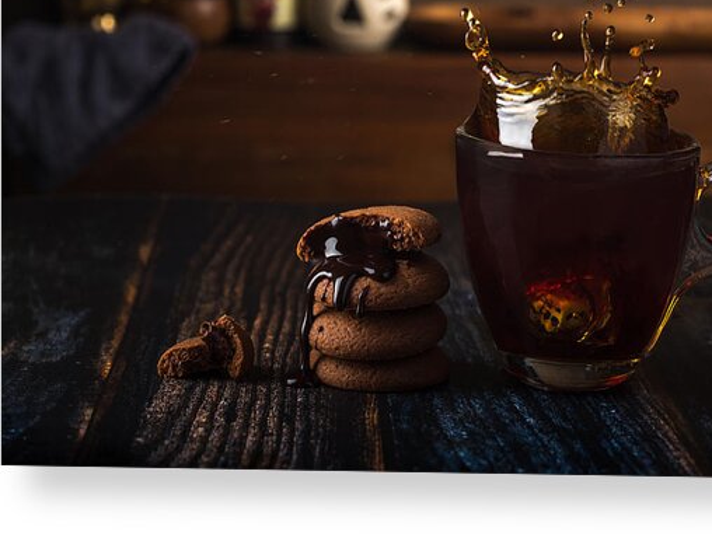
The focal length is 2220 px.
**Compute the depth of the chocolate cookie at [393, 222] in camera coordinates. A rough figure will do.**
Along the camera's viewing axis, the chocolate cookie at [393, 222] is 32 in out.

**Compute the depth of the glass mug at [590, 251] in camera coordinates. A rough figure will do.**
The glass mug at [590, 251] sits 31 in from the camera.

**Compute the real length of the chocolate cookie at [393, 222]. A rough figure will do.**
At its longest, the chocolate cookie at [393, 222] measures roughly 2 in.

